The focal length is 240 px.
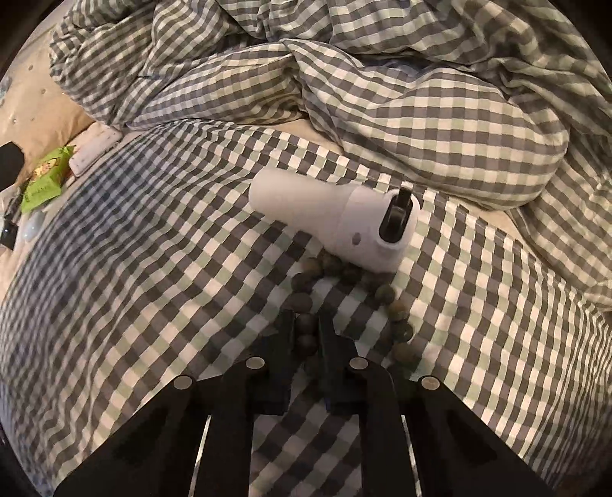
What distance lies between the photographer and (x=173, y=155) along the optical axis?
0.208 meters

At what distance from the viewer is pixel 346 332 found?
122 mm

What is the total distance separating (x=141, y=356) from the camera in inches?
4.21

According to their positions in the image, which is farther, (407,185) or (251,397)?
(407,185)

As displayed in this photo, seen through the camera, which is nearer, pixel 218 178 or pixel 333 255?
pixel 333 255

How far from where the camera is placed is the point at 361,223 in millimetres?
111

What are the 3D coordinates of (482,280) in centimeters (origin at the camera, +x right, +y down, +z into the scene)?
(11.8, 1.6, 12.6)

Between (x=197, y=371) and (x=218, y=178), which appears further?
(x=218, y=178)

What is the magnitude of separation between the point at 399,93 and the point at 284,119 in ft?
0.445

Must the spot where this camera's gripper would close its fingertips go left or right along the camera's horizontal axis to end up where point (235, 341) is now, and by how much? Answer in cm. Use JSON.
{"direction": "left", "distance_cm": 3.9}

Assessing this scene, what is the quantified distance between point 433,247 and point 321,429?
12.9cm

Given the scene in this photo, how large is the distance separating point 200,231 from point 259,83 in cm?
14.9

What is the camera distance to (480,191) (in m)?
0.138

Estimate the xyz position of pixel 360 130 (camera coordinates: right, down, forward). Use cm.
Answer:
(4.2, -9.7, 16.0)

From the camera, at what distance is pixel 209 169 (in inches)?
7.61

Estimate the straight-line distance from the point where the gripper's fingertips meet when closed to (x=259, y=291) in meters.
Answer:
0.033

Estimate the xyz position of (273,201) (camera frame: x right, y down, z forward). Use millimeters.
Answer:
(-19, -32, 133)

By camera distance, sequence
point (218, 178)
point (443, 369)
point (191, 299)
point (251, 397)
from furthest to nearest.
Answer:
1. point (218, 178)
2. point (191, 299)
3. point (443, 369)
4. point (251, 397)

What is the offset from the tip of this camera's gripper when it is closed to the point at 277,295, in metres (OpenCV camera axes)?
(-0.017, -0.014, 0.003)

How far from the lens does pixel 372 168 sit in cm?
17.8

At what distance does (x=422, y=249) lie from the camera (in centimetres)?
14.1

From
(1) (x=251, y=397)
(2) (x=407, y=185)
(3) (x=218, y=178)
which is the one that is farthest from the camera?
(3) (x=218, y=178)

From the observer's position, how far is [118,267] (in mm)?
143

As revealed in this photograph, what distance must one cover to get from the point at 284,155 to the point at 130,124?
0.297 metres

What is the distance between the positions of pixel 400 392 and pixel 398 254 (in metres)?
0.065

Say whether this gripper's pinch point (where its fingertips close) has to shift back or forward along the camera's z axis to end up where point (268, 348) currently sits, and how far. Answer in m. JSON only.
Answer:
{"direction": "back", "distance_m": 0.039}

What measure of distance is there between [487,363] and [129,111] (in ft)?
1.561
